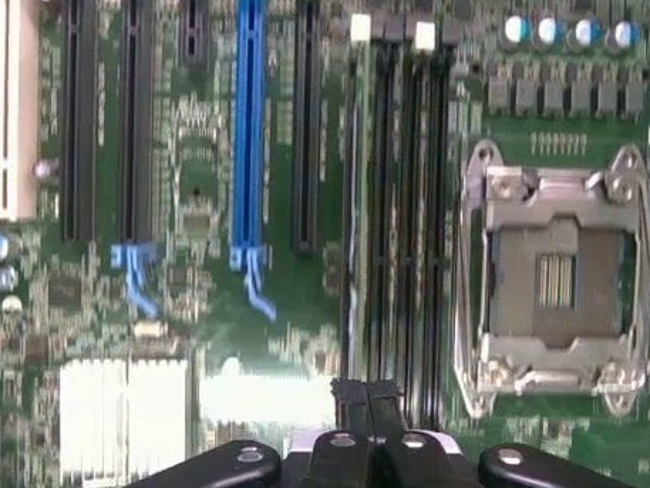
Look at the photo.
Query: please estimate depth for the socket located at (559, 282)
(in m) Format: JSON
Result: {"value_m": 0.209}
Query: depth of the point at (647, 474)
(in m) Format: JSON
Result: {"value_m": 0.218}
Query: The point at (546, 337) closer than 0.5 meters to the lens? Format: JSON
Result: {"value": true}
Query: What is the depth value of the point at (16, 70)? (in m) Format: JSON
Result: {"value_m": 0.192}
